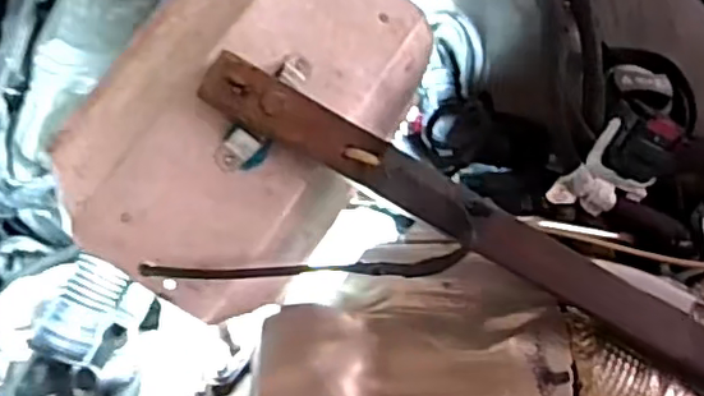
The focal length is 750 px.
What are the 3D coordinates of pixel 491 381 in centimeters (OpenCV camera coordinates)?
(8.7, 11.4, 46.4)

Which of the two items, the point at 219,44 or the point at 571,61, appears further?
the point at 571,61

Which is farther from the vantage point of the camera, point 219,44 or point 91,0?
point 91,0

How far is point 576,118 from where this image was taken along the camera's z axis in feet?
1.665

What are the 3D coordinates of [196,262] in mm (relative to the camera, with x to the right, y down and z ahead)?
(-86, 36, 435)

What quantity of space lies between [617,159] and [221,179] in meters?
0.243

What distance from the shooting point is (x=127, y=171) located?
0.427 m

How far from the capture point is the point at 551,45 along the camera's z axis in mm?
520

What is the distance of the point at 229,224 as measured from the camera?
443mm

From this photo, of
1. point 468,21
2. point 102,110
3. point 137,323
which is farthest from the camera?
point 468,21

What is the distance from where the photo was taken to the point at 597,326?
0.486m

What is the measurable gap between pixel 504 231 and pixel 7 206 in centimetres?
36.9

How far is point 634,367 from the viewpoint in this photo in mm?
482

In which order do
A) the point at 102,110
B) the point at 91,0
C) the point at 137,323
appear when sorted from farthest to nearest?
1. the point at 91,0
2. the point at 137,323
3. the point at 102,110

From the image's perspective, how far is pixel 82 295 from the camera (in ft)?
1.553

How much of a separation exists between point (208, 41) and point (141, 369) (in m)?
0.209

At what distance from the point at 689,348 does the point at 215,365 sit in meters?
0.306

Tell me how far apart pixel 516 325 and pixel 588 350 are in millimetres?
51

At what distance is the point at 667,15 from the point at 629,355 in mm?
300

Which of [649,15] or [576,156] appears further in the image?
[649,15]

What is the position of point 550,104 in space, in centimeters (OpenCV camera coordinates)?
(13.5, -6.4, 50.2)

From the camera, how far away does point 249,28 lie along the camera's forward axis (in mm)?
455

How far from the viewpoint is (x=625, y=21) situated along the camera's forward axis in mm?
609
